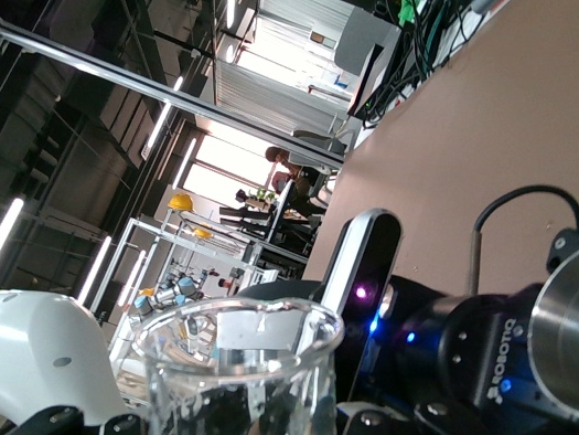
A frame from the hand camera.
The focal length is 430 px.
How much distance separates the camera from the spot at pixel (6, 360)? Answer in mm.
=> 356
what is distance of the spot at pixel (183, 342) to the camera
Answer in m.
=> 0.130
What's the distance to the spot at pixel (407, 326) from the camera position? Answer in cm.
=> 22.4
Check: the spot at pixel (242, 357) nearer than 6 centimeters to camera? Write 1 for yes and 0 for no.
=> 0
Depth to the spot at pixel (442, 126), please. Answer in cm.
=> 65.2
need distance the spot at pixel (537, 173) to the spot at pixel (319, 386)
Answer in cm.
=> 35.4
